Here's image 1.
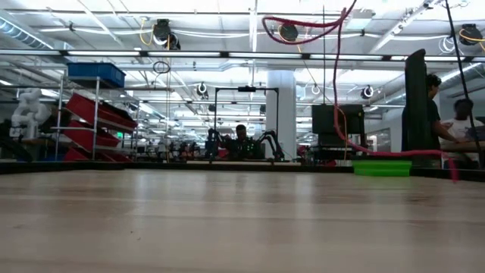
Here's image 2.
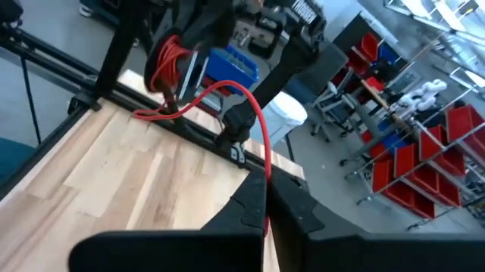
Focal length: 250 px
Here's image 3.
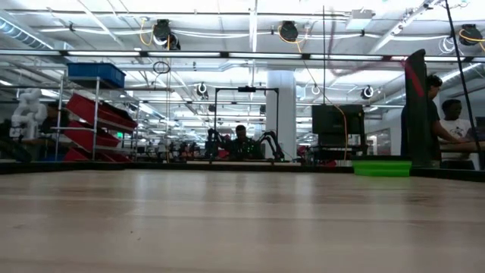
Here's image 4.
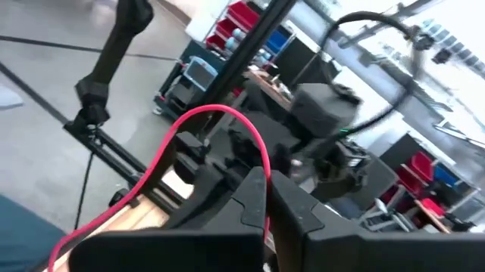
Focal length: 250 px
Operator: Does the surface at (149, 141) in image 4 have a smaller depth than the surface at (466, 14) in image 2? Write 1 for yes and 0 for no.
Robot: 1
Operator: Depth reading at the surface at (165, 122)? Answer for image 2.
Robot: ~0.69m.
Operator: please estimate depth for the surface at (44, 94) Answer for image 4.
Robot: ~1.79m.
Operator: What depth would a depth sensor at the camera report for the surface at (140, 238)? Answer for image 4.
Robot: ~0.03m.
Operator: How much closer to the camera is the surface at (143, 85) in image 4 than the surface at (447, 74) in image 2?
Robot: 1.46m.
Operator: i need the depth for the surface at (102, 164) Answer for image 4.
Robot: ~1.65m.
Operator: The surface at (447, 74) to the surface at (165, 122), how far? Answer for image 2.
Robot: ~5.50m.
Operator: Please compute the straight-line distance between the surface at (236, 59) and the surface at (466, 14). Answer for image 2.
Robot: ~4.42m.
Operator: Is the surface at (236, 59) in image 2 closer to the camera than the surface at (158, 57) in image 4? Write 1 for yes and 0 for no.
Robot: 1
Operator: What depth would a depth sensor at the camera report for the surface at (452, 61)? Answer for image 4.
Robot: ~3.46m.
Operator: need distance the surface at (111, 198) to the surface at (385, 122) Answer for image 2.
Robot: ~3.79m.
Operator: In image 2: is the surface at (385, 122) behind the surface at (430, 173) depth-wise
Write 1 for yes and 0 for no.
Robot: 1
